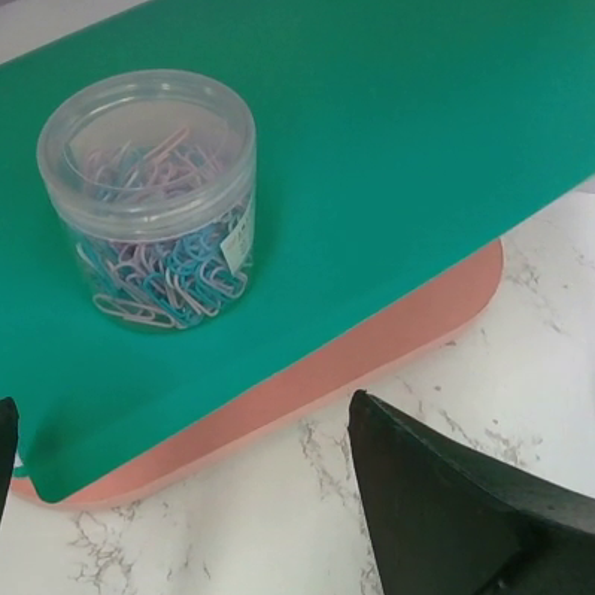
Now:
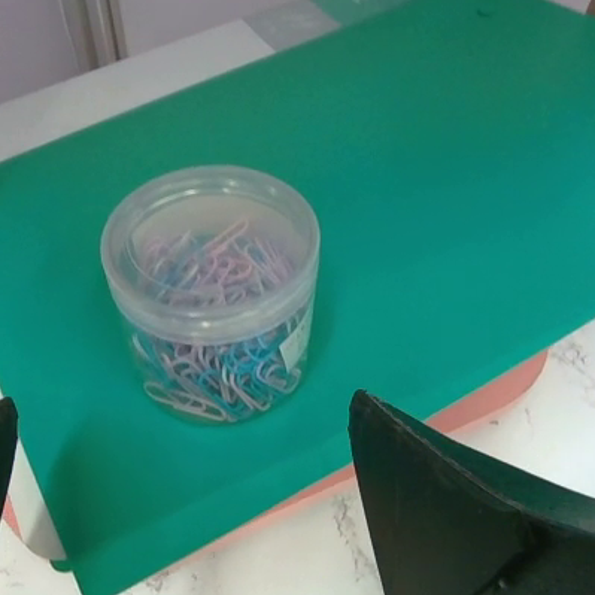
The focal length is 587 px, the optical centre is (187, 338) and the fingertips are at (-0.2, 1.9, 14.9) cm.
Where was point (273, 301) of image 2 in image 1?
[212, 192]
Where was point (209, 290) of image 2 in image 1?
[149, 188]
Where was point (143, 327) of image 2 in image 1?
[85, 230]
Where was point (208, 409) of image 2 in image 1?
[157, 317]
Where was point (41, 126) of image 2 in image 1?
out of view
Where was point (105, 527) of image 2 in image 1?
[60, 434]
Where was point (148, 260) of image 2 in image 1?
[88, 167]
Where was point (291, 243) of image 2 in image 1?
[228, 141]
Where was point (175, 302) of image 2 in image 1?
[114, 201]
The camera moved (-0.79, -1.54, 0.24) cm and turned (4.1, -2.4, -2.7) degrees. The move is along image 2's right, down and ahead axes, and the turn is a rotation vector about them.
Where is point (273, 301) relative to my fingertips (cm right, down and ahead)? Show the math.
Same point in image 1: (212, 192)
Lens distortion: small
Without the rotation = (212, 192) rotated by (-4.1, 2.4, 2.7) degrees = (242, 237)
Shift in y = 237 - 301 = -64 px
Pixels from centre = 237 - 338 = -101 px
Depth = (focal length * move down - pixels from centre * move ahead) / shift = (587 * (-1.54) - (-101) * 0.24) / (-64) = (-903.98 - (-24.24)) / (-64) = -879.74 / (-64) = 13.7 cm
Right of the camera = (x - centre x) * depth / focal length = (273 - 187) * 13.7 / 587 = 2.0 cm
Down from the camera = (y - centre y) * depth / focal length = (301 - 338) * 13.7 / 587 = -0.9 cm
Offset = (right, down, depth) - fingertips = (2.0, -0.9, 13.7) - (-0.2, 1.9, 14.9) = (2.2, -2.8, -1.2) cm
Would the fingertips close on that exact spot? no
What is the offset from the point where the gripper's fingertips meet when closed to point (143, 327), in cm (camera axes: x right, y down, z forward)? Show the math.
Same point in image 1: (85, 230)
Lens distortion: small
Without the rotation = (85, 230) rotated by (-4.1, 2.4, 2.7) degrees = (115, 269)
Shift in y = 269 - 327 = -58 px
Pixels from centre = 269 - 338 = -69 px
Depth = (focal length * move down - pixels from centre * move ahead) / shift = (587 * (-1.54) - (-69) * 0.24) / (-58) = (-903.98 - (-16.56)) / (-58) = -887.42 / (-58) = 15.3 cm
Right of the camera = (x - centre x) * depth / focal length = (143 - 187) * 15.3 / 587 = -1.1 cm
Down from the camera = (y - centre y) * depth / focal length = (327 - 338) * 15.3 / 587 = -0.3 cm
Offset = (right, down, depth) - fingertips = (-1.1, -0.3, 15.3) - (-0.2, 1.9, 14.9) = (-0.9, -2.2, 0.4) cm
Would the fingertips close on that exact spot? no
